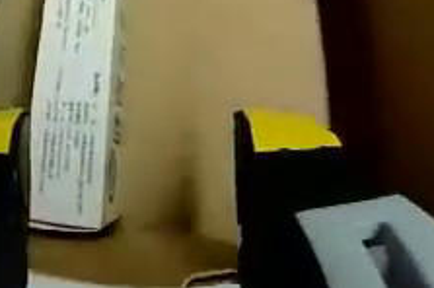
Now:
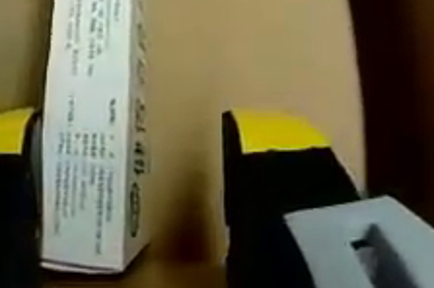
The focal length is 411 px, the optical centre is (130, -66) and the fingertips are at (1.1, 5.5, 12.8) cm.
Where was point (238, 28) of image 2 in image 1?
[214, 18]
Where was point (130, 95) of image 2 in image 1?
[112, 71]
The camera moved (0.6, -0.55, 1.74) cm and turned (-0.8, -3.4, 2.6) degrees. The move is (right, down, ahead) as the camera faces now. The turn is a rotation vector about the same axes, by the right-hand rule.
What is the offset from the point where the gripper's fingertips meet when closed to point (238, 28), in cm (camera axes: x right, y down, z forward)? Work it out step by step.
Match in image 1: (214, 18)
Lens distortion: too large to triangulate
Depth by eye ≈ 17.9 cm
Right of the camera ≈ 4.9 cm
Down from the camera ≈ 4.3 cm
Offset = (right, down, depth) - fingertips = (4.9, 4.3, 17.9) - (1.1, 5.5, 12.8) = (3.8, -1.2, 5.1) cm
Between the fingers? no
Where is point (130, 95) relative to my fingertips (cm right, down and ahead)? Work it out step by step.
Match in image 1: (112, 71)
Lens distortion: too large to triangulate
Depth by eye ≈ 11.6 cm
Right of the camera ≈ 0.0 cm
Down from the camera ≈ 4.8 cm
Offset = (right, down, depth) - fingertips = (0.0, 4.8, 11.6) - (1.1, 5.5, 12.8) = (-1.1, -0.7, -1.2) cm
Between the fingers? yes
